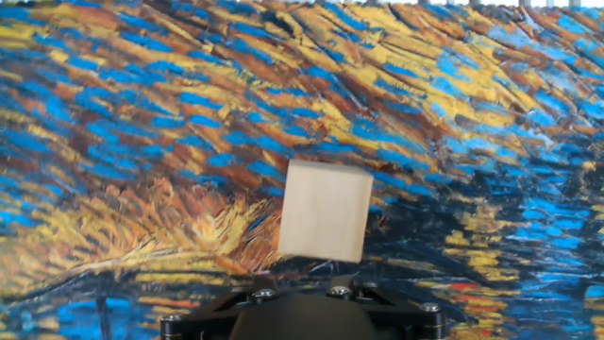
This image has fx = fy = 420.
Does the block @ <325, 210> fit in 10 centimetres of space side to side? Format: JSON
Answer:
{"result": true}
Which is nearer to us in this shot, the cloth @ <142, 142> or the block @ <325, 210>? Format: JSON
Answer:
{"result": "block"}
